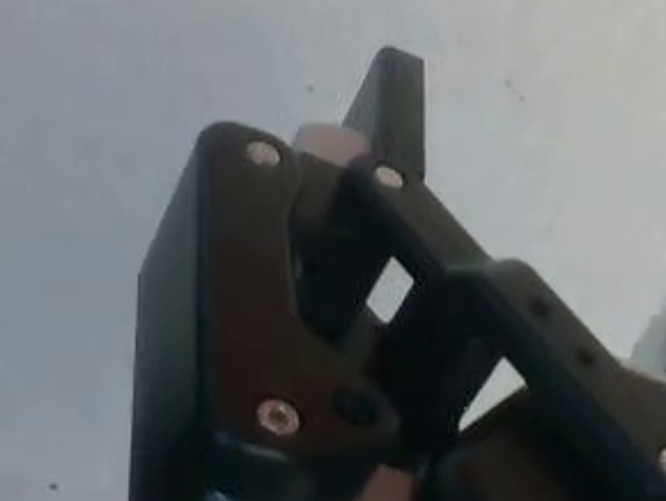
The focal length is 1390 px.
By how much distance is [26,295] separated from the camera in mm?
539

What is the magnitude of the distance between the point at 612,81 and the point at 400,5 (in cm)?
7.6

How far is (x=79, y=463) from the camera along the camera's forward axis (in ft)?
1.970

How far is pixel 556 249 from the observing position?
51.6cm

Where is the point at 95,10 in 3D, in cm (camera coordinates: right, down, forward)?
(-7.4, -7.5, 45.9)

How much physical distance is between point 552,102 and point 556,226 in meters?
0.054

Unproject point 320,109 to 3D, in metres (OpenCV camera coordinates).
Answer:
(-0.004, -0.047, 0.480)

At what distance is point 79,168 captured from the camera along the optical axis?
500 mm

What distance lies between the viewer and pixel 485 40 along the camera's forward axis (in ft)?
1.511

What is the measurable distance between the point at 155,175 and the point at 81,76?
4.4 centimetres

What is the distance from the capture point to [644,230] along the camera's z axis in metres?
0.509

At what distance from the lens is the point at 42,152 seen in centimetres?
49.6

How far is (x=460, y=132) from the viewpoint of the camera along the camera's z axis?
484 millimetres

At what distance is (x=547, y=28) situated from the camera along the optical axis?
456mm

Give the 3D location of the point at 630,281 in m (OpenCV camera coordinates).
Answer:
(0.113, 0.011, 0.525)

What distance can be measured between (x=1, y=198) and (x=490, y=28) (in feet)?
0.603

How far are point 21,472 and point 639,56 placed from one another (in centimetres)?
31.8
